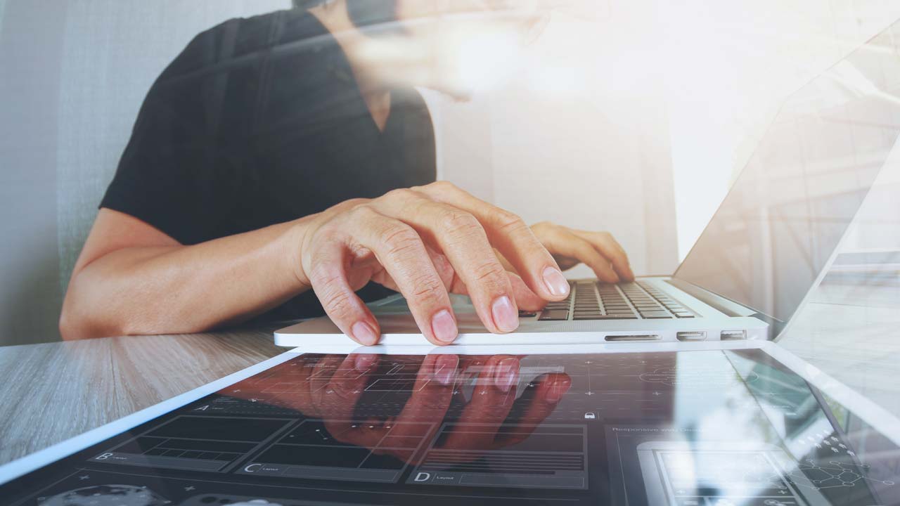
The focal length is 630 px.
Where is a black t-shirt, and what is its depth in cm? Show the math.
Position in the image: (266, 138)
Opposite edges: (122, 157), (427, 114)
Apparent span = sqrt((427 - 122)^2 + (157 - 114)^2) = 308 px
Physical span: about 34.4 cm
Distance from the camera = focal length * physical span / apparent span = 630 * 34.4 / 308 = 70.4 cm
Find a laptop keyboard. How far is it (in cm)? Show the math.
Position in the image: (614, 303)
Opposite edges: (542, 310), (693, 313)
Apparent span = sqrt((693 - 542)^2 + (313 - 310)^2) = 151 px
Physical span: about 9.9 cm
Distance from the camera = focal length * physical span / apparent span = 630 * 9.9 / 151 = 41.3 cm
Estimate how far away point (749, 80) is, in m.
0.602
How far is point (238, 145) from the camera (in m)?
0.698
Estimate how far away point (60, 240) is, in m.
0.715
